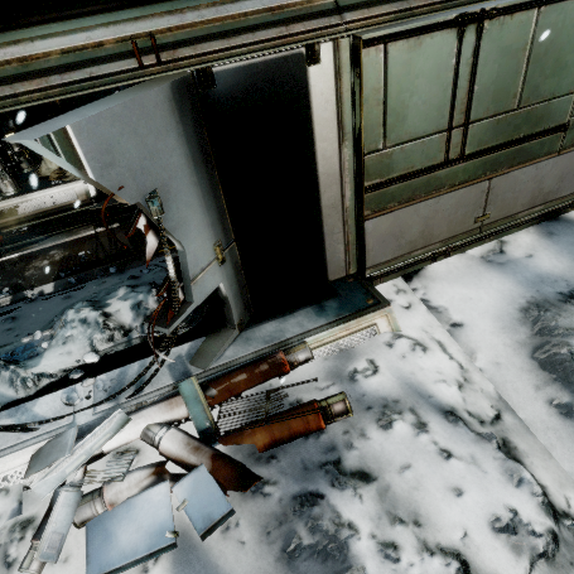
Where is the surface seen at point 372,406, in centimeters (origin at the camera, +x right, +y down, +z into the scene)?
(84, 118, 391)

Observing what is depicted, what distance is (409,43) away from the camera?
3.81 meters

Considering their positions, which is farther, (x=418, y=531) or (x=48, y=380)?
(x=48, y=380)

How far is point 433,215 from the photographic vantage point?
5.12m

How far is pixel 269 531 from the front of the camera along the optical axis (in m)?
3.24

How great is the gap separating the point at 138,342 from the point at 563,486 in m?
4.68

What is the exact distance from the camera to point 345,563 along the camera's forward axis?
2778 mm

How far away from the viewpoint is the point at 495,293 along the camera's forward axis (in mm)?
5083

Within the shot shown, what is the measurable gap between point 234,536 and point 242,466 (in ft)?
1.80

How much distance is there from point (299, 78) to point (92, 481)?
4115 mm

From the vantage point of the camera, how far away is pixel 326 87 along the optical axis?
3896 mm

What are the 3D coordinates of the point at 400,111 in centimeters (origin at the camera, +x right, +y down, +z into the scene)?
(116, -178, 416)

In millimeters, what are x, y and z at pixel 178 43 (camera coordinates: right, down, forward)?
(-923, -2071, 3513)

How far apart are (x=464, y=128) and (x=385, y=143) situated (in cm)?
103

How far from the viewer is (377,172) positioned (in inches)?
175

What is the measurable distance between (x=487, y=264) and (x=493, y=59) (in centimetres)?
248

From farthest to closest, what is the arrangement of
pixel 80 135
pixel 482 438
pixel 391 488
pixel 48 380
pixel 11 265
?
pixel 11 265, pixel 48 380, pixel 482 438, pixel 391 488, pixel 80 135

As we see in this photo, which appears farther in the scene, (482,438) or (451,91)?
(451,91)

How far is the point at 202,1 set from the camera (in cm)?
361

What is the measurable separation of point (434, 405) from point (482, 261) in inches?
102

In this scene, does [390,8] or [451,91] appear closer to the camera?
[390,8]

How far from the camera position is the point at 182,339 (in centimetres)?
484

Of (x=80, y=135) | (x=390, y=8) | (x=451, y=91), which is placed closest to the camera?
(x=80, y=135)
